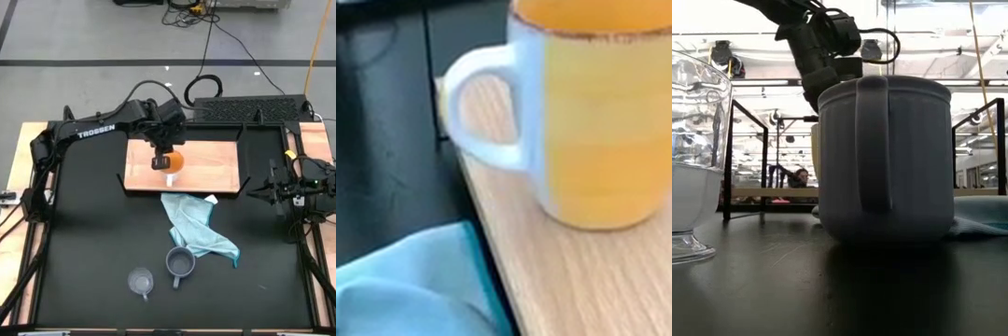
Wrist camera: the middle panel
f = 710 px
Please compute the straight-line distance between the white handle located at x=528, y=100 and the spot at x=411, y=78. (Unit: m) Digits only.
0.285
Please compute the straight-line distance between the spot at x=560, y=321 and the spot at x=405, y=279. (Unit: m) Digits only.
0.093
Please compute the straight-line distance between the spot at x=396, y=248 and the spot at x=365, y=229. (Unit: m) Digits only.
0.054
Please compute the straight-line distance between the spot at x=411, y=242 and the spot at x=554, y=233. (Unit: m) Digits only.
0.079
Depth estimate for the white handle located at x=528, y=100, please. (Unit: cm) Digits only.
33.2
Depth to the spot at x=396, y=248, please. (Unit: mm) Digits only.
388
